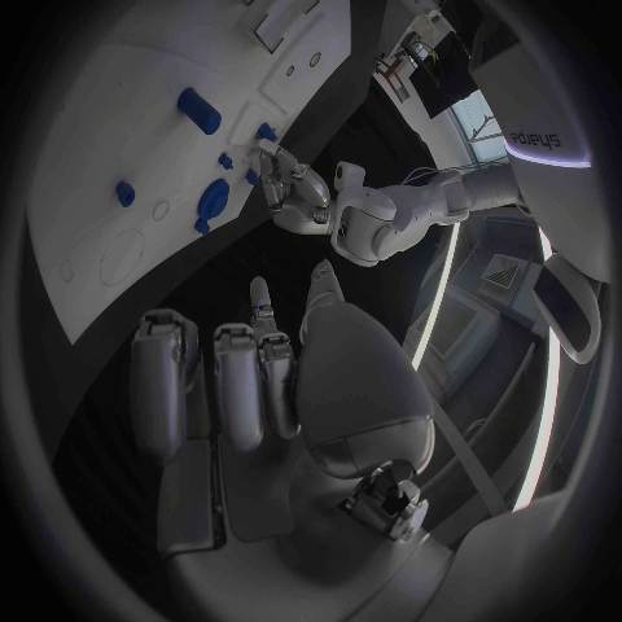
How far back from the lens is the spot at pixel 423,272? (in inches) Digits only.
47.0

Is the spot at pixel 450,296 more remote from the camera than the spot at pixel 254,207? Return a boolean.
true

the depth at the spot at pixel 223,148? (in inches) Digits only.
6.4

